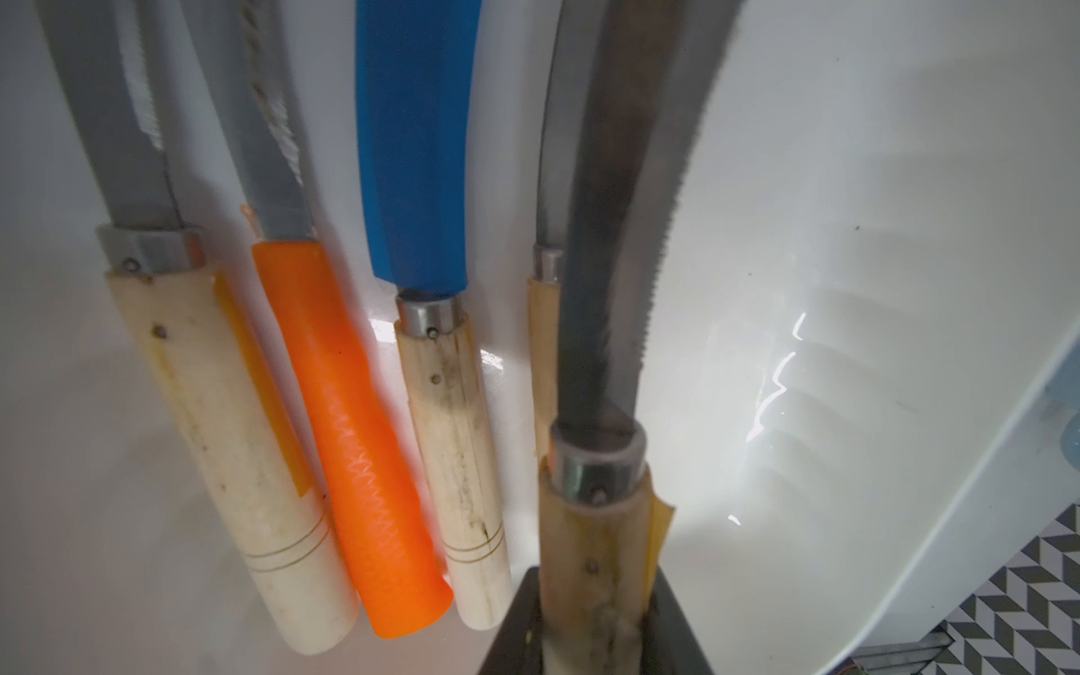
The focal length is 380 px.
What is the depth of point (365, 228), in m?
0.100
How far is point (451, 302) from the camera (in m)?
0.108
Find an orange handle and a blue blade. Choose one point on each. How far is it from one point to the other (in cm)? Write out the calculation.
Orange handle: at (391, 563), depth ≈ 14.2 cm
Blue blade: at (414, 36), depth ≈ 8.5 cm
Difference in the image plane ≈ 14.4 cm
Depth difference = 14.2 - 8.5 = 5.7 cm
Distance = √(difference in the image plane² + depth difference²) = √(14.4² + 5.7²) = 15.5 cm
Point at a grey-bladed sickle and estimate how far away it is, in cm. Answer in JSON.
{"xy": [268, 172], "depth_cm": 9.2}
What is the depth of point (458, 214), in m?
0.103
